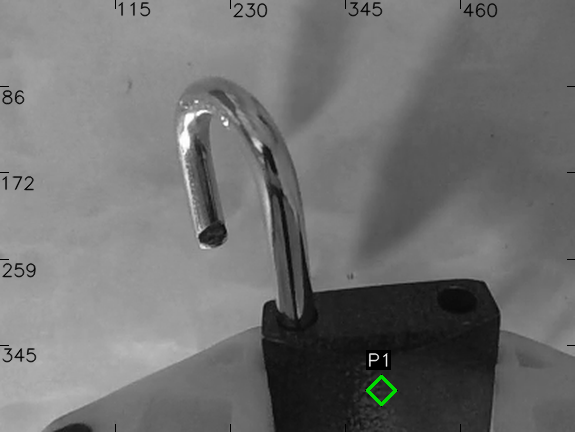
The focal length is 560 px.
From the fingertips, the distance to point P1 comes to 0.9 inches.
